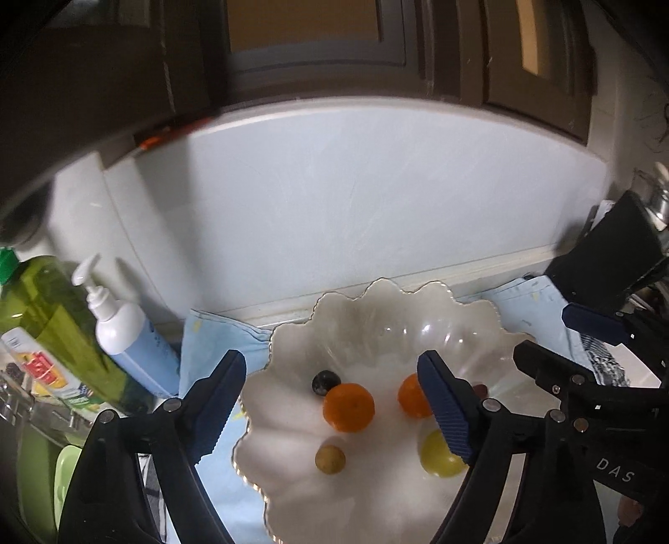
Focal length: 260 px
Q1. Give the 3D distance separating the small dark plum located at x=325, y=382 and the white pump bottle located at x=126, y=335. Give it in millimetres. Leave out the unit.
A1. 198

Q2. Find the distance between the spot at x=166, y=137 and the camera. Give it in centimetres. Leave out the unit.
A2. 15.3

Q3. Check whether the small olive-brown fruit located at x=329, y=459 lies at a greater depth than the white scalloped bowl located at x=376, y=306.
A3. No.

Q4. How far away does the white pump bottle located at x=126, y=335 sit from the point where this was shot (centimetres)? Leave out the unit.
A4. 17.7

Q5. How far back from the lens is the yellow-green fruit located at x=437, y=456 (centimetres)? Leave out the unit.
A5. 16.0

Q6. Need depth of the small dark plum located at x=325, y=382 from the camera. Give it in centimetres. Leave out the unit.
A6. 23.7

